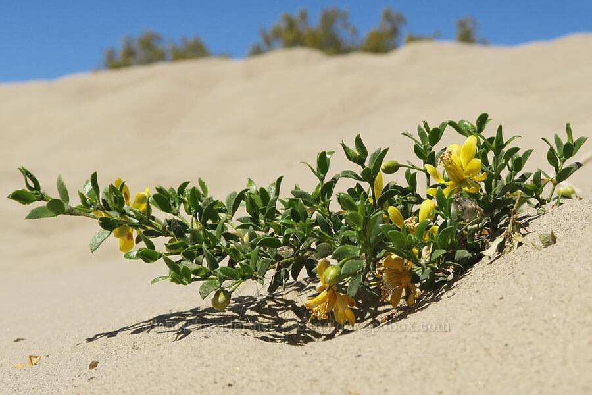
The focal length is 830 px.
(1) distance the yellow flower @ (136, 205) and pixel (116, 203)
Solution: Looks like 16 mm.
(2) Give me the range from the camera to the yellow flower @ (136, 205).
Solution: Somewhere near 306 mm.
(3) What is the depth value of pixel (554, 281)?
Solution: About 252 mm from the camera.
(4) Estimate the distance from the camera to pixel (116, 203).
Solution: 290 mm or so.
(5) Say the depth of pixel (391, 192).
Solution: About 300 mm.
(6) What's the camera depth reading for pixel (402, 197)?
Solution: Pixel (402, 197) sits about 301 mm away.
